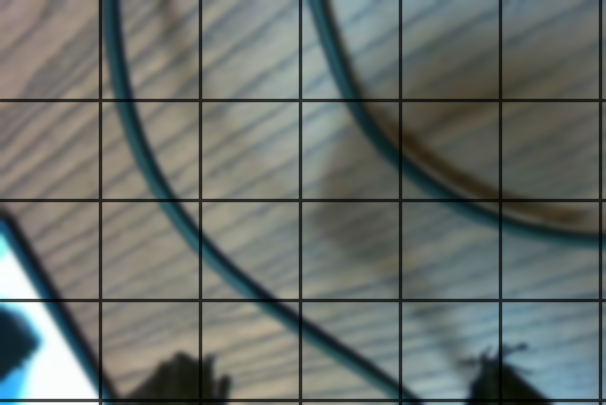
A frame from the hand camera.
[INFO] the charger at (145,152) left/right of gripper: Left.
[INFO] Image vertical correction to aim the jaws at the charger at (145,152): Up.
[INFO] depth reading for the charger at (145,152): 13.8 cm.
